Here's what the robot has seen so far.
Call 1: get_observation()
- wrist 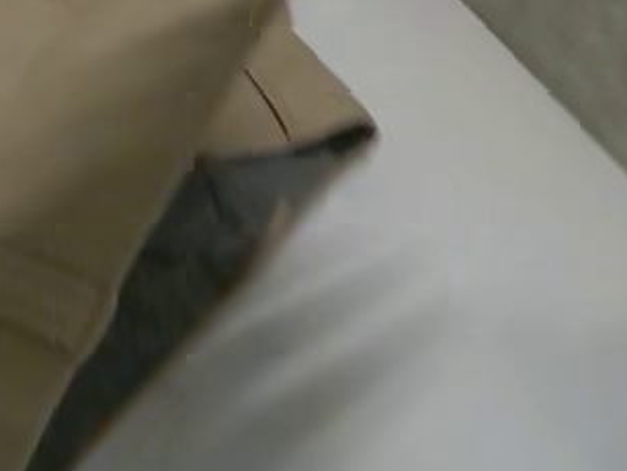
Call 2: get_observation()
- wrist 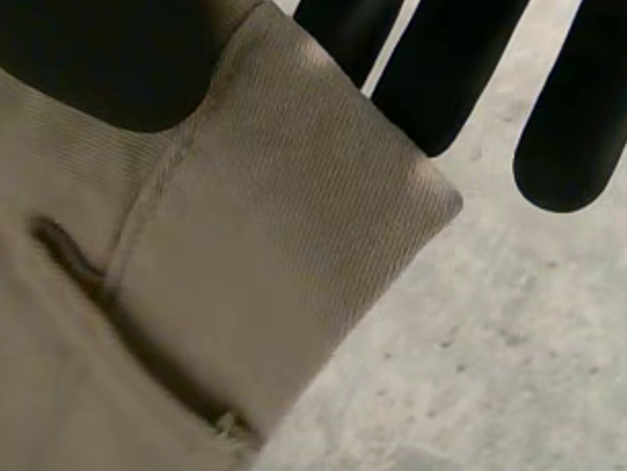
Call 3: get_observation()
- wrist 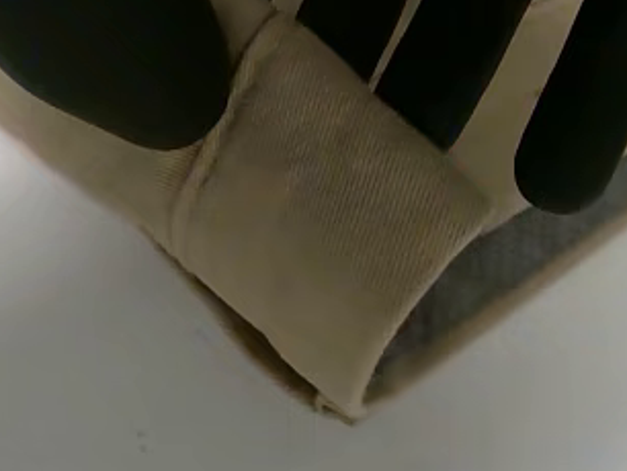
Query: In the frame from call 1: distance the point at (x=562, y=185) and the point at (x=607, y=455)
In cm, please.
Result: About 22.5 cm.
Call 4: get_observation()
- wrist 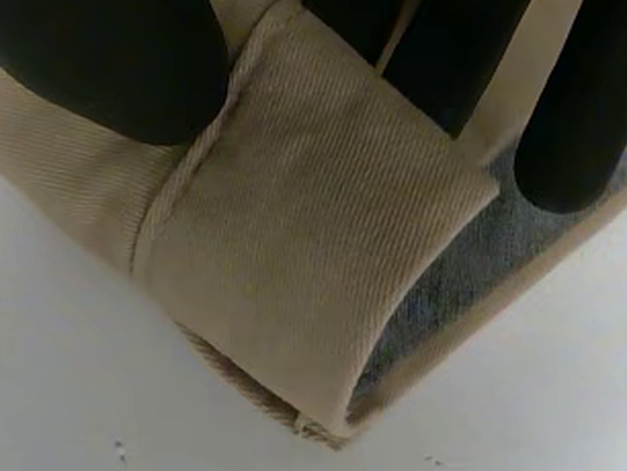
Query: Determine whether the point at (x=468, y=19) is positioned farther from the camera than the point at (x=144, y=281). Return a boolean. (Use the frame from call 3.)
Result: False
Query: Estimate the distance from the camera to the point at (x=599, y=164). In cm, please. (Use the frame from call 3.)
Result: Estimated at 12.2 cm.
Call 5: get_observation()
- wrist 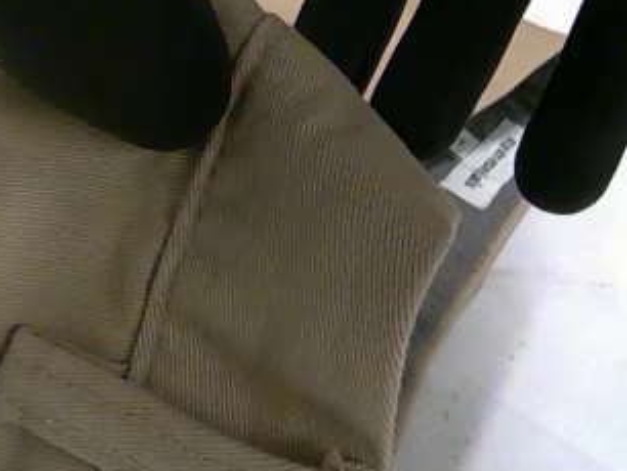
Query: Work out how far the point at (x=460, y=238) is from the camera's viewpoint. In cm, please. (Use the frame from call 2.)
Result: 62.9 cm from the camera.
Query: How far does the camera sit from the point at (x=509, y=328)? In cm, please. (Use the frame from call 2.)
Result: About 60.5 cm.
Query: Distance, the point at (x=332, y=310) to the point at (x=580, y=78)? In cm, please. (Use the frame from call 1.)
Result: Close to 42.2 cm.
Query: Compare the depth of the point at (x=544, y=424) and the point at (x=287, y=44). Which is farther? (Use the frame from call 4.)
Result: The more distant is the point at (x=544, y=424).
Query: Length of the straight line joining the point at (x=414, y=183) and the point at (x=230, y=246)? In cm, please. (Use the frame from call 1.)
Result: Roughly 14.9 cm in a straight line.
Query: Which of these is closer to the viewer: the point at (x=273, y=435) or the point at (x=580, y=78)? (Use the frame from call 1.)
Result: The nearer one is the point at (x=273, y=435).
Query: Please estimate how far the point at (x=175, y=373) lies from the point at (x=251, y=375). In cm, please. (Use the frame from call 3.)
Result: Roughly 1.4 cm.
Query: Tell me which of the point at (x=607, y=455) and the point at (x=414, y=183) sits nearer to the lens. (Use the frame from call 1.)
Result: The point at (x=607, y=455), it seems.
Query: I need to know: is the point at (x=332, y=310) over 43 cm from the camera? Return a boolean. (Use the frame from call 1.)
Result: False
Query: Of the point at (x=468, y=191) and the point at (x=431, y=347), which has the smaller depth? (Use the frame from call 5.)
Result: It looks like the point at (x=431, y=347) is nearer.
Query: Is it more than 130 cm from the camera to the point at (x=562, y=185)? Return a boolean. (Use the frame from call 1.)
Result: False
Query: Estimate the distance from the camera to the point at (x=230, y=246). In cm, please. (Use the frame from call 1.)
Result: Roughly 30.6 cm.
